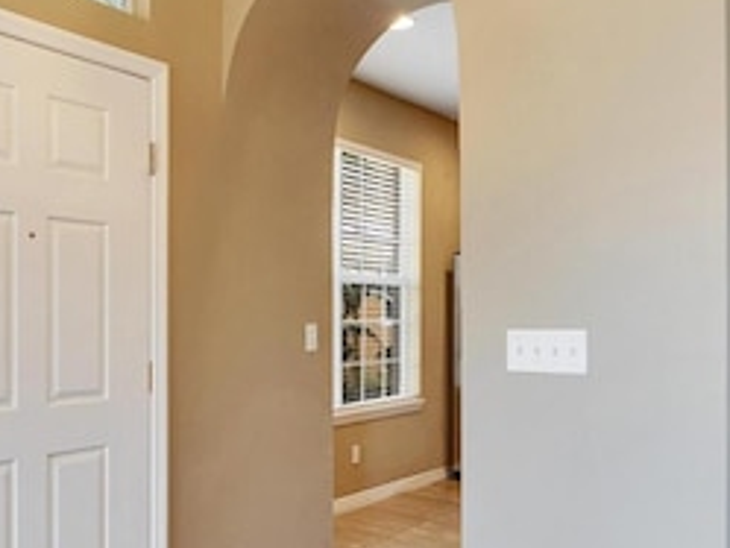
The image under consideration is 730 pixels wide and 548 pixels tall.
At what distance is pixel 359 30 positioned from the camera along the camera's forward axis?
3.15 meters

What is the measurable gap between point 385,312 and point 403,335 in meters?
0.29

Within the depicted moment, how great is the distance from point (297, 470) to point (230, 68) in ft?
5.38

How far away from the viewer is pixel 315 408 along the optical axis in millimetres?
3248

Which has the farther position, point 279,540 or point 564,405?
point 279,540

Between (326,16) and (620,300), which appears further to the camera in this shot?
(326,16)

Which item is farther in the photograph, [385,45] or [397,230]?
[397,230]

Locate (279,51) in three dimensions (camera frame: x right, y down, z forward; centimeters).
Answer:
(-36, -86, 294)

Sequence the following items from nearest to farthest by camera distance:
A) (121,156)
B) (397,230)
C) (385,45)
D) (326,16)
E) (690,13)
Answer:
1. (690,13)
2. (121,156)
3. (326,16)
4. (385,45)
5. (397,230)

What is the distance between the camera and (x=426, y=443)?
19.0 feet

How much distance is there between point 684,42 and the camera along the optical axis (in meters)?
1.98

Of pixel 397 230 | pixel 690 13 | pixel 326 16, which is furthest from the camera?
pixel 397 230

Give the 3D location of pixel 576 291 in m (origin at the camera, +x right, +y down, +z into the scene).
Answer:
(0.53, 0.05, 2.12)

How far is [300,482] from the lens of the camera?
314cm

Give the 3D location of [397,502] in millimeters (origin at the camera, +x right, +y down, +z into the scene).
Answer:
(170, 1547, 5131)

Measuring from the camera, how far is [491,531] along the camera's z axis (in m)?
2.21

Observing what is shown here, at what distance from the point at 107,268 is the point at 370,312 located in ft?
10.4

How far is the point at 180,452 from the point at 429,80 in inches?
134

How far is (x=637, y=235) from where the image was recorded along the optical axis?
204 centimetres

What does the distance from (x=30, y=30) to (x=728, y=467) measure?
2.15 m

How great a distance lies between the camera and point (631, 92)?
80.9 inches

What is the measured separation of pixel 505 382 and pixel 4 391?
1429mm

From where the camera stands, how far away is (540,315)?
2.16 m
